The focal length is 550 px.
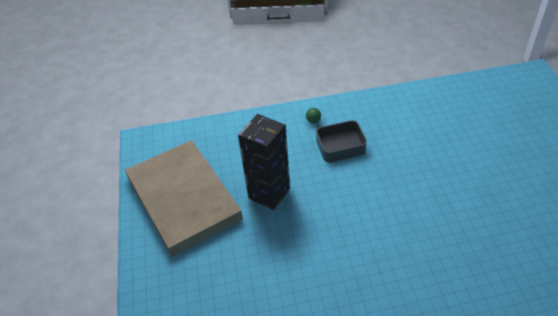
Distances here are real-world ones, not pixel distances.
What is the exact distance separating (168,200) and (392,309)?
1.717 feet

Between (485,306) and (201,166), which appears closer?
(485,306)

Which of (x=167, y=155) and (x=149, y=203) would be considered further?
(x=167, y=155)

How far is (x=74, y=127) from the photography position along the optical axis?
2426 mm

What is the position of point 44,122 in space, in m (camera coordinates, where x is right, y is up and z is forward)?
(-1.017, 0.155, 2.456)

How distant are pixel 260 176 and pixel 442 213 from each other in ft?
1.330

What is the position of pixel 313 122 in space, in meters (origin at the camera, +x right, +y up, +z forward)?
(0.086, 0.089, 1.375)

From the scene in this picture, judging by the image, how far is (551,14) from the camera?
2.335m

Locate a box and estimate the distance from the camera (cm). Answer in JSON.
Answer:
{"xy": [184, 197], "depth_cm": 121.1}

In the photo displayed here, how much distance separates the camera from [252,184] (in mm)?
1188

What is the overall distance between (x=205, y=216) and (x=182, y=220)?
0.048 m

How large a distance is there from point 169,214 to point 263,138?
10.93 inches

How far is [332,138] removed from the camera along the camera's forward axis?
4.408 feet

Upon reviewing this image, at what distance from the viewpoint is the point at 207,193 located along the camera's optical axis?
1.213 meters

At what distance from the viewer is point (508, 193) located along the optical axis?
1202 millimetres

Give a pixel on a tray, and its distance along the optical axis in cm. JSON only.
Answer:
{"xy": [340, 141], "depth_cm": 133.6}

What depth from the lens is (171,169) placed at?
126.6cm

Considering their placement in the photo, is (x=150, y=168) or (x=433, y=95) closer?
(x=150, y=168)

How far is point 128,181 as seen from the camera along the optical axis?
1.298m
